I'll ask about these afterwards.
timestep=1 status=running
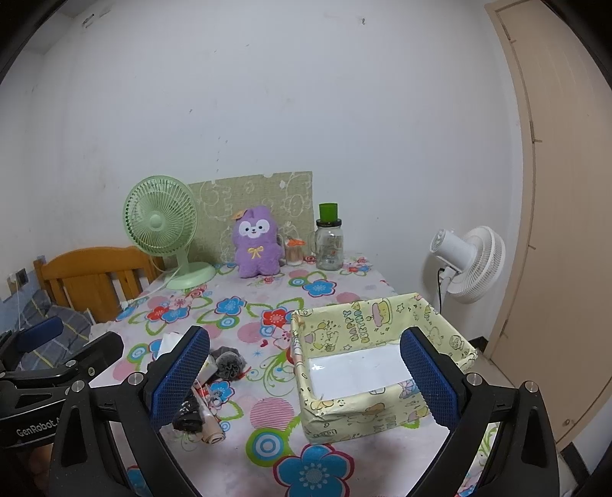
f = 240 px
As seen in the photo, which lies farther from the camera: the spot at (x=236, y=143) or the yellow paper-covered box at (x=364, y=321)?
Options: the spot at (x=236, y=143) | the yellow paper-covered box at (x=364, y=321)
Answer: the spot at (x=236, y=143)
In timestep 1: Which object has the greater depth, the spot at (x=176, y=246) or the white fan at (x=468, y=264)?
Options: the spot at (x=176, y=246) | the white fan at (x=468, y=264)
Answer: the white fan at (x=468, y=264)
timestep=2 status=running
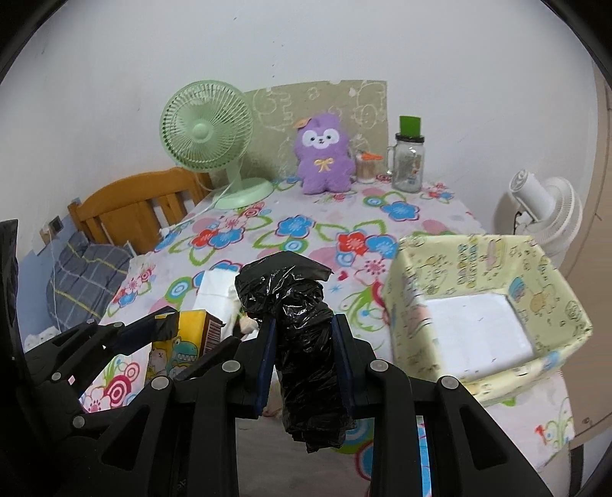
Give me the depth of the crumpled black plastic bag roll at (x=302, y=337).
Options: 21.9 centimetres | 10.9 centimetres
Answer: 10.9 centimetres
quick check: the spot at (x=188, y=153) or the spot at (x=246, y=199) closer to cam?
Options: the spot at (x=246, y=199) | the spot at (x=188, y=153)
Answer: the spot at (x=188, y=153)
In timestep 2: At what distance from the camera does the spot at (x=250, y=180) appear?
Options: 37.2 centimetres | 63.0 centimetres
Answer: 63.0 centimetres
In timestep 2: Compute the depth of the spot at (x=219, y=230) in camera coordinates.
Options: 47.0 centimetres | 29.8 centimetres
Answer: 47.0 centimetres
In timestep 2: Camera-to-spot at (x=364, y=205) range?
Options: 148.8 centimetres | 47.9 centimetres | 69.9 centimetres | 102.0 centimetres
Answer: 47.9 centimetres
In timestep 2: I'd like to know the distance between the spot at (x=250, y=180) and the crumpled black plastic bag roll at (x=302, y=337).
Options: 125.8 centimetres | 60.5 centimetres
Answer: 60.5 centimetres
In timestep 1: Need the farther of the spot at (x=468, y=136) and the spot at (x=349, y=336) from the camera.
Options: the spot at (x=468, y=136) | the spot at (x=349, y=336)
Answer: the spot at (x=468, y=136)
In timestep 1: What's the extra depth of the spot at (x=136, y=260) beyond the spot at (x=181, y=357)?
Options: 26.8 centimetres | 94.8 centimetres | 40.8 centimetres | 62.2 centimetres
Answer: 62.2 centimetres
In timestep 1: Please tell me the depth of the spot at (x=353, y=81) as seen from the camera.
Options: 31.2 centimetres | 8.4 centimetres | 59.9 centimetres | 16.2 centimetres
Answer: 59.9 centimetres
